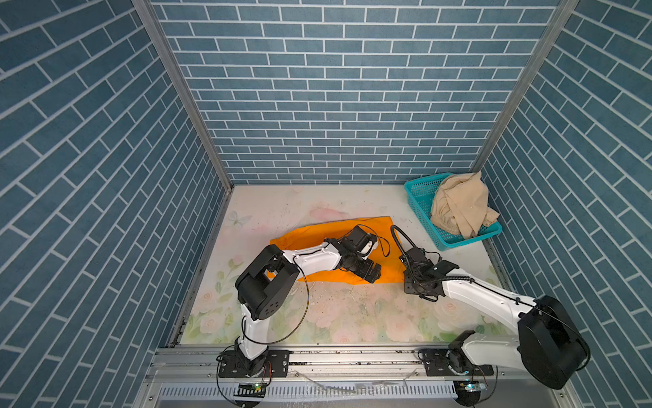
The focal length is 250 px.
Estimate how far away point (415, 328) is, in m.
0.824
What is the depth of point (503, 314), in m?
0.479
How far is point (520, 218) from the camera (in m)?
0.912
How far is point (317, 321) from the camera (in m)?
0.836
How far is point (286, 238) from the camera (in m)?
0.986
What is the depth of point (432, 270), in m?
0.638
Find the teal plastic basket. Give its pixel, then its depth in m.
(420, 191), 1.167 m
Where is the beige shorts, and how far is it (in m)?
(460, 202), 1.023 m
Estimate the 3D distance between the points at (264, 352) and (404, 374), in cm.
41.5
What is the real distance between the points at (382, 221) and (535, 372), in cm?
70.1
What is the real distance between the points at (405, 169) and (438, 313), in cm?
65.8
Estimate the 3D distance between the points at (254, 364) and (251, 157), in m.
0.840
